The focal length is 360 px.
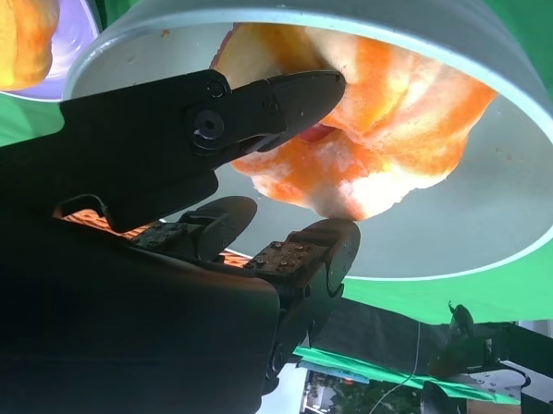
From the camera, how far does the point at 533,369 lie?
8.70 inches

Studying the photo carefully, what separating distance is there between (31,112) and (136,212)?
322 mm

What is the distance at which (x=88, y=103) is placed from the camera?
6.8cm

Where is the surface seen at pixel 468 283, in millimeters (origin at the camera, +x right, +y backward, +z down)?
(261, -480, 104)

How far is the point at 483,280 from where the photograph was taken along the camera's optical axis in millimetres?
456

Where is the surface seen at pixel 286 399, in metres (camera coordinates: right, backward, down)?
(0.050, -1.827, 0.982)

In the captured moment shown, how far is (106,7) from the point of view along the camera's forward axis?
20.0 centimetres

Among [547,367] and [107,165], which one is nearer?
[107,165]

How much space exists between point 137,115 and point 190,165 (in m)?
0.015

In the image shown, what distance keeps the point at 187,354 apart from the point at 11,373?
24mm

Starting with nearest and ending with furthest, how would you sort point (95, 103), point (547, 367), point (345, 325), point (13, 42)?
point (95, 103)
point (13, 42)
point (547, 367)
point (345, 325)

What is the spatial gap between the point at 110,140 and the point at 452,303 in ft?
2.090

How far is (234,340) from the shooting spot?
2.74 inches

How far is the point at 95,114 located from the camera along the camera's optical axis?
6.8 cm

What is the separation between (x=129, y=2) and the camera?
192mm

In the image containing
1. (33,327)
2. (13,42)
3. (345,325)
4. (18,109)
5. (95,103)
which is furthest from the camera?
(345,325)

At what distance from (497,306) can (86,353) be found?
25.30 inches

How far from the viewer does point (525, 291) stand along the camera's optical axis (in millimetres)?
461

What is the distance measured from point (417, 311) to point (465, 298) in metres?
0.153

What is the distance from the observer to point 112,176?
0.069 m

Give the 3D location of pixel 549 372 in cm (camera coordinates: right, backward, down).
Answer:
(17.3, -22.3, 10.6)

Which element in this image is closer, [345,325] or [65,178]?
[65,178]

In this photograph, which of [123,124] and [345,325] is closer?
[123,124]
